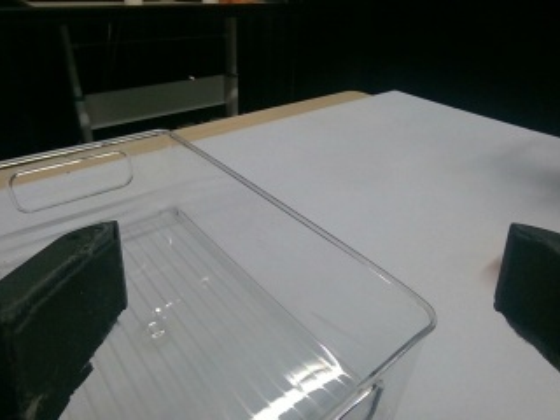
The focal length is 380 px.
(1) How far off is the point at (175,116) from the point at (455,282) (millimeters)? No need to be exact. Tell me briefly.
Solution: ~2048 mm
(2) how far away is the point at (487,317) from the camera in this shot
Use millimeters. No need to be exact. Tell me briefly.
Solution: About 266 mm.
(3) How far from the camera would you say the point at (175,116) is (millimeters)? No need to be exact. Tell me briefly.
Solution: The camera is 2122 mm from the point at (175,116).
